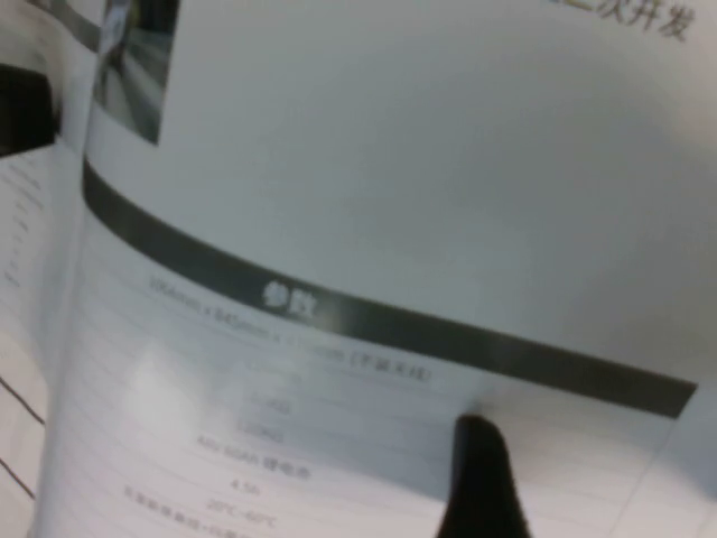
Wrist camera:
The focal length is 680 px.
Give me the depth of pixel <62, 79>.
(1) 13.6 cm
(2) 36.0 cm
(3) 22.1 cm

(3)

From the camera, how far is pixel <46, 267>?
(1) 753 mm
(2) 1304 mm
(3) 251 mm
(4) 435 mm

(3)

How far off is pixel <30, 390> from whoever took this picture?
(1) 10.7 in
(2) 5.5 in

(1)

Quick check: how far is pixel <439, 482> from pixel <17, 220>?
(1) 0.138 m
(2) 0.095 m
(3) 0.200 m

(3)

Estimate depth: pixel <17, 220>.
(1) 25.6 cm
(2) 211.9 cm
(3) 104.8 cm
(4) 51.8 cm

(1)

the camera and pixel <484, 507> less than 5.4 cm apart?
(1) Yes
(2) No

(2)

